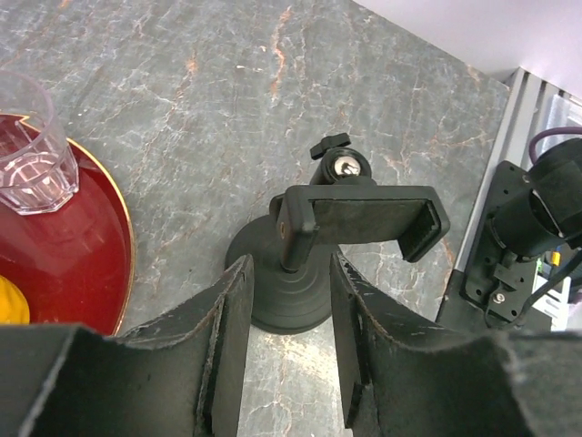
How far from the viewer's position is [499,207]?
399 mm

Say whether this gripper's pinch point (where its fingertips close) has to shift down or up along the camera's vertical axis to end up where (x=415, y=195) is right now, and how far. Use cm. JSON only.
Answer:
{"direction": "up", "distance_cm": 3.0}

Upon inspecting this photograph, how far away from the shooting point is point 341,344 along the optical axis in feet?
0.365

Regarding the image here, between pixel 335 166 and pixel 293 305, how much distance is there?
16.3 centimetres

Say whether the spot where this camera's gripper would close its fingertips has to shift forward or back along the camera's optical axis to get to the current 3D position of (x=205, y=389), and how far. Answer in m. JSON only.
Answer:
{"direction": "back", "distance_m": 0.081}

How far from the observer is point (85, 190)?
12.73 inches

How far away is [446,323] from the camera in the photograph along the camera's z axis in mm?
342

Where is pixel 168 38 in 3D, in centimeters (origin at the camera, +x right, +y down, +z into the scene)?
(-15.5, -21.9, 42.8)

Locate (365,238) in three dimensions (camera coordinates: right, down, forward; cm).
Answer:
(3.4, 0.9, 17.4)

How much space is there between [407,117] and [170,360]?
45.8 cm

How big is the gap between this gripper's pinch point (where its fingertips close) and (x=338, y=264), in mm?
25

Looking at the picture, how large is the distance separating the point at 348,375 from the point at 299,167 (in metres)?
0.305

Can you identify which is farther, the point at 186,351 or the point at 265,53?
the point at 265,53

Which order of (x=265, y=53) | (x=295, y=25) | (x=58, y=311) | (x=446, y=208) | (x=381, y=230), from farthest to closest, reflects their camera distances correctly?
(x=295, y=25)
(x=265, y=53)
(x=446, y=208)
(x=58, y=311)
(x=381, y=230)

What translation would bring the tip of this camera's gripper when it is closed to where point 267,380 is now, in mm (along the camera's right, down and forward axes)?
(-22, 112, 141)

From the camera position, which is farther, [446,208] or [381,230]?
[446,208]

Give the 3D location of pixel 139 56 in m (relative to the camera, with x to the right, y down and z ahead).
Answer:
(-0.181, -0.188, 0.407)

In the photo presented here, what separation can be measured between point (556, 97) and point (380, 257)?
0.417 meters

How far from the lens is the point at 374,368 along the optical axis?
0.067 m

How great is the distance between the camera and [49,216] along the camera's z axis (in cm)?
30.8

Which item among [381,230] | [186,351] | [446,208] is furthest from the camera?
[446,208]

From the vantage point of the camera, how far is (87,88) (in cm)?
37.5

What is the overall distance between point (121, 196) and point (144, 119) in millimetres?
110

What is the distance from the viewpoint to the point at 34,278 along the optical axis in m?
0.284

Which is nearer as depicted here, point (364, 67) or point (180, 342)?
point (180, 342)

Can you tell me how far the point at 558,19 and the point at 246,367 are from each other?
59.1cm

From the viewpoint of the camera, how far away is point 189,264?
1.043 ft
